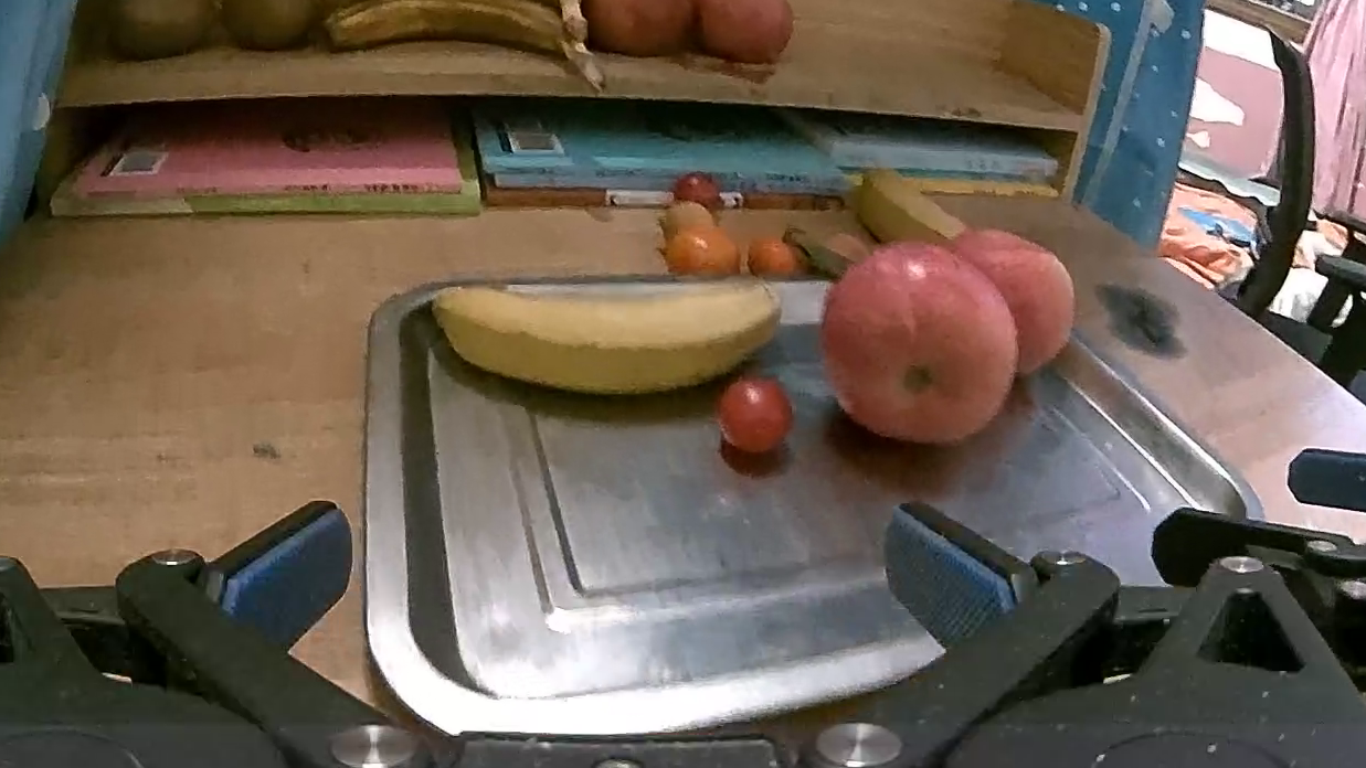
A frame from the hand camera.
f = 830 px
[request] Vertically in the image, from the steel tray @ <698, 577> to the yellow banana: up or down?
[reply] up
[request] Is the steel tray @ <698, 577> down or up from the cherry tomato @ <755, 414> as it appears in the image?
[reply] down
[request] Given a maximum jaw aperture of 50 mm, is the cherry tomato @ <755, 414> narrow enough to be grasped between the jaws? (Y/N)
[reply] Y
